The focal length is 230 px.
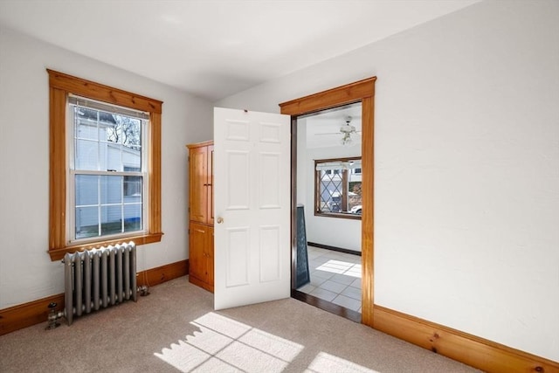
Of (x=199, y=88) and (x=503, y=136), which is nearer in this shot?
(x=503, y=136)

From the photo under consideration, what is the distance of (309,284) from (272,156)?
1862mm

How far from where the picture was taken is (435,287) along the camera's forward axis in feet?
6.20

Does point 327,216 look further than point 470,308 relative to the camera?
Yes

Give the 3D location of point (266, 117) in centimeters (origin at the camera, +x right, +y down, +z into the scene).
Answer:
(-15, -79, 268)

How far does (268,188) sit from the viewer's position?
270 centimetres

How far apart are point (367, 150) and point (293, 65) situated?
1.31m

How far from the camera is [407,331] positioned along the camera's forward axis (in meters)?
1.99

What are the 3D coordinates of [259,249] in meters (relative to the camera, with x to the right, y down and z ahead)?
(-0.22, 0.72, 2.66)

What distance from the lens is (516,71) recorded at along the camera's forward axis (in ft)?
5.22

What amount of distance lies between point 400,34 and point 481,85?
31.6 inches

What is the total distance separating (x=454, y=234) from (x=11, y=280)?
3768mm

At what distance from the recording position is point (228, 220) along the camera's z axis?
2543mm

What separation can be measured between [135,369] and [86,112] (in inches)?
101

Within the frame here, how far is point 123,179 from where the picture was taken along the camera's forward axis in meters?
2.88

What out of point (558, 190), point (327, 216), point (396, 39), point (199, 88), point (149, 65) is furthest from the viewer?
point (327, 216)

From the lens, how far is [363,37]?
2141 millimetres

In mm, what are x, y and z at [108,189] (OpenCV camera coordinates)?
(-2008, 41, 2742)

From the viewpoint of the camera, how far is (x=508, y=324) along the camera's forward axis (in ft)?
5.30

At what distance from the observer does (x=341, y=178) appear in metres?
5.83

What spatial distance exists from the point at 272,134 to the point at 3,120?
2423mm

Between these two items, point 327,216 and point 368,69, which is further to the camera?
point 327,216

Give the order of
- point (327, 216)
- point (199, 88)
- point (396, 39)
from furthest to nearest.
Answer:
point (327, 216) > point (199, 88) > point (396, 39)
